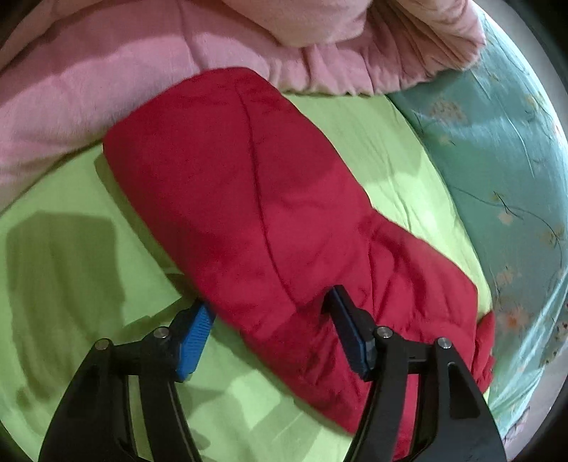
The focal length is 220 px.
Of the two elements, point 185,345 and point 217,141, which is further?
point 217,141

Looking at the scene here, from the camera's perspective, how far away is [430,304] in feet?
0.396

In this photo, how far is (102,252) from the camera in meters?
0.087

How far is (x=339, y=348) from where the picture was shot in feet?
0.328

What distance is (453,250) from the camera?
26.3cm

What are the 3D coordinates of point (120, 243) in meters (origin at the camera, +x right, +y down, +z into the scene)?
(-0.078, 0.006, 0.093)

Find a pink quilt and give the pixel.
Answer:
(106, 71)

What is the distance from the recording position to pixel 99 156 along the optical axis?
9.6cm

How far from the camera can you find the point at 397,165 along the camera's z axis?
0.789ft

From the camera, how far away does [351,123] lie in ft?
0.749

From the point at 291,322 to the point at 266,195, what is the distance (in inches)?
2.47

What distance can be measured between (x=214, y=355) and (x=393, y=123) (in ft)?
1.161

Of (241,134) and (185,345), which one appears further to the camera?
(241,134)

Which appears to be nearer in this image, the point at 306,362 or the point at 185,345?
the point at 185,345

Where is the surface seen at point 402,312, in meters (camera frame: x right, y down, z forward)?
(0.087, 0.054, 0.122)

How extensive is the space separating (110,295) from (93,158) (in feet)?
0.266

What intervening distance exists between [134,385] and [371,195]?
0.242m

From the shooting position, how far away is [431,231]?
9.37 inches
